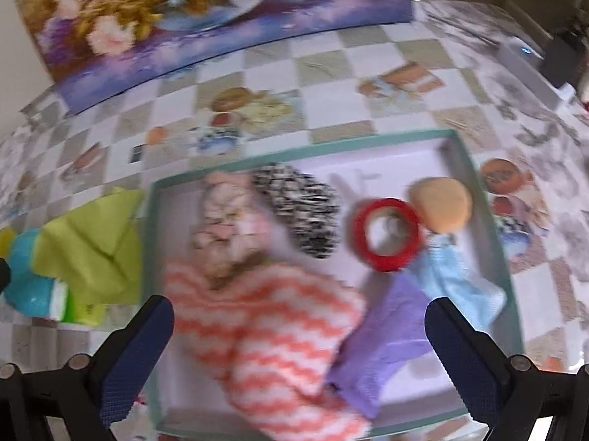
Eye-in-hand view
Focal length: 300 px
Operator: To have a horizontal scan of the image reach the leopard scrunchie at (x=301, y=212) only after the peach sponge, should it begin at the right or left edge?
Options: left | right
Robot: right
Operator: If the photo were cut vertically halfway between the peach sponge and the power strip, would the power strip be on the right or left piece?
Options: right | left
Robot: right
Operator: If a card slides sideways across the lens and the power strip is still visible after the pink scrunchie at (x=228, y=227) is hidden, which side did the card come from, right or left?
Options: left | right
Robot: left
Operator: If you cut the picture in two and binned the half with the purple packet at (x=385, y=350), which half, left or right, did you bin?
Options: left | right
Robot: right
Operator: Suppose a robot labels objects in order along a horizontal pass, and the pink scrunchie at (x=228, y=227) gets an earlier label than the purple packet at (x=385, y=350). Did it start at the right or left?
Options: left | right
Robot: left
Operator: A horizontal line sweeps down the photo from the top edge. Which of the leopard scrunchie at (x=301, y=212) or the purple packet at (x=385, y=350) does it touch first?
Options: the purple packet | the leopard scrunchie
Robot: the leopard scrunchie
